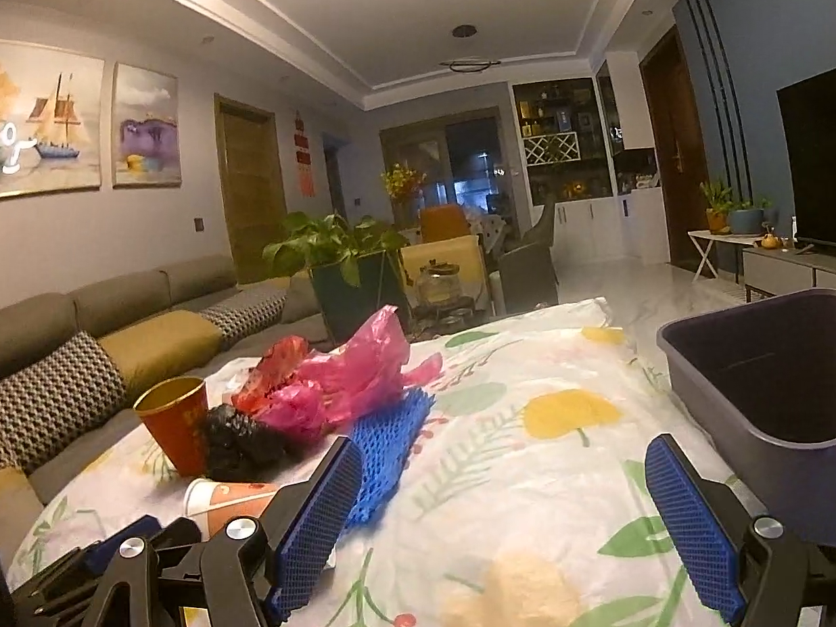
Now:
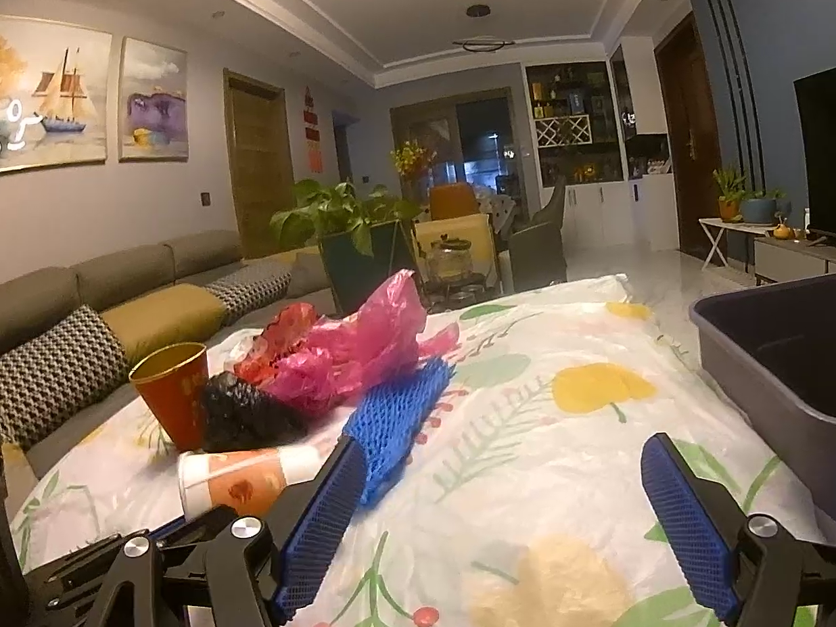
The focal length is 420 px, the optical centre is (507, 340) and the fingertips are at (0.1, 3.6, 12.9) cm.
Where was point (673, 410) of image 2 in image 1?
[635, 434]
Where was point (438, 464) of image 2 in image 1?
[418, 487]
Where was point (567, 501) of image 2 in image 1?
[530, 520]
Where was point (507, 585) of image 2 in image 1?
[474, 594]
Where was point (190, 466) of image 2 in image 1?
[195, 498]
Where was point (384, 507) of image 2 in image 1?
[369, 527]
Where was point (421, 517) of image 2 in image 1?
[402, 535]
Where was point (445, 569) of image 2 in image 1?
[421, 580]
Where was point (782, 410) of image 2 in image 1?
[737, 433]
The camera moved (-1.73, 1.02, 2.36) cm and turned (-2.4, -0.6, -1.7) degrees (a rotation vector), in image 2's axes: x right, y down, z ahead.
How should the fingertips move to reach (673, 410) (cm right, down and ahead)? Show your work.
In image 1: (635, 434)
Lens distortion: too large to triangulate
Depth by eye ≈ 25.5 cm
Right of the camera ≈ 10.8 cm
Down from the camera ≈ 4.6 cm
From the fingertips = (right, down, depth) - fingertips = (10.8, 4.6, 25.5) - (0.1, 3.6, 12.9) = (10.7, 1.0, 12.6) cm
Is that point where the fingertips would close? no
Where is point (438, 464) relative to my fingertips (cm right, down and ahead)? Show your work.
In image 1: (418, 487)
Lens distortion: too large to triangulate
Depth by eye ≈ 23.9 cm
Right of the camera ≈ -4.1 cm
Down from the camera ≈ 7.3 cm
From the fingertips = (right, down, depth) - fingertips = (-4.1, 7.3, 23.9) - (0.1, 3.6, 12.9) = (-4.2, 3.7, 11.0) cm
Is that point where the fingertips would close? no
